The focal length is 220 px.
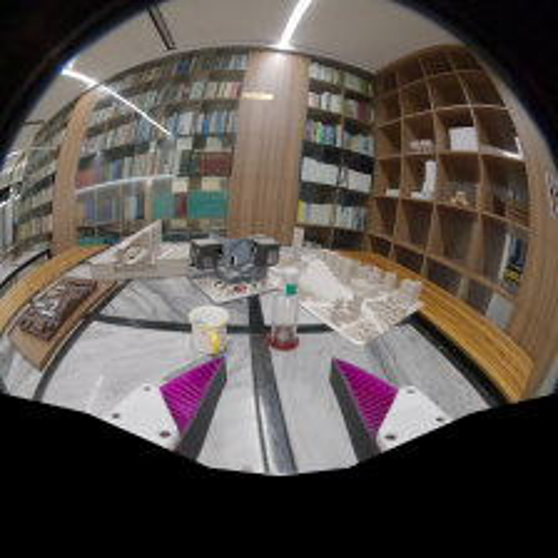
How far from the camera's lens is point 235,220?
7.524 ft

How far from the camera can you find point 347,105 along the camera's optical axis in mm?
1951

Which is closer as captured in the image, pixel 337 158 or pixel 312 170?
pixel 312 170

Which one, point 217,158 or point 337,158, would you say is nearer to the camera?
point 217,158

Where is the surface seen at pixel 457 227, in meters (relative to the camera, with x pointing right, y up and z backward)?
(1.857, 0.526, -1.643)

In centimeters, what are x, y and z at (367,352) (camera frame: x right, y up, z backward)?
(24.8, -20.9, -55.4)

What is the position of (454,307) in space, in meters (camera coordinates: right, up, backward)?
(1.145, -0.192, -1.061)

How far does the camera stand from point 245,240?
811mm

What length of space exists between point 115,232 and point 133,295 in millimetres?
2249

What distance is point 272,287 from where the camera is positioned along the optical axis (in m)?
0.908

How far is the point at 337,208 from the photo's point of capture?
244.9cm

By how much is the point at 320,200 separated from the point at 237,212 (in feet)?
3.926

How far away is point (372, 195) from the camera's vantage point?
2413 millimetres

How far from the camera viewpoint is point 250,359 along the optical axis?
1.646 feet

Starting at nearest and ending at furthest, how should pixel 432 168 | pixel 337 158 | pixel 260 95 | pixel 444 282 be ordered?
1. pixel 432 168
2. pixel 260 95
3. pixel 444 282
4. pixel 337 158

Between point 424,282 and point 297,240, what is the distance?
1.130 metres

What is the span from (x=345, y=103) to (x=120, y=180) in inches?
113.65

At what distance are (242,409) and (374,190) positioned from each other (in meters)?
2.731

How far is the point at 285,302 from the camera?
500 millimetres

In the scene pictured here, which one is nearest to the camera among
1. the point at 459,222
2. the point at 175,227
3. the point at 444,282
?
the point at 459,222

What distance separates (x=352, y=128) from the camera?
2.321m

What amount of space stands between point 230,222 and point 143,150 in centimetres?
143.6
